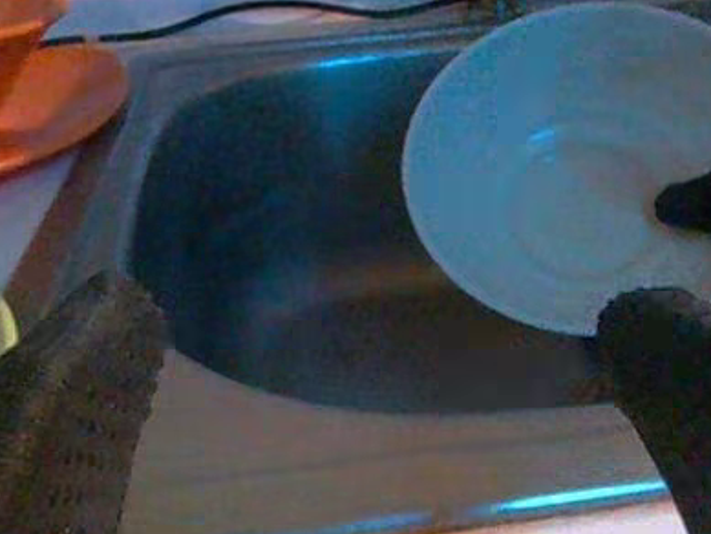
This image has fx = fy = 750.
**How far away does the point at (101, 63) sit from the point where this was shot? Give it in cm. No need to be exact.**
44 cm

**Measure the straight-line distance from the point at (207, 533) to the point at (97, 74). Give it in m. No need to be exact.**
0.35 m

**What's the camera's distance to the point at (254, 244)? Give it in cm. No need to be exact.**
50 cm

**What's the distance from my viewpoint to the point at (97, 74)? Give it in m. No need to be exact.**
0.43 m

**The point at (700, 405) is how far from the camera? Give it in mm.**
83 mm

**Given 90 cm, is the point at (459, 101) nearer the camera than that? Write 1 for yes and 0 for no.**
1

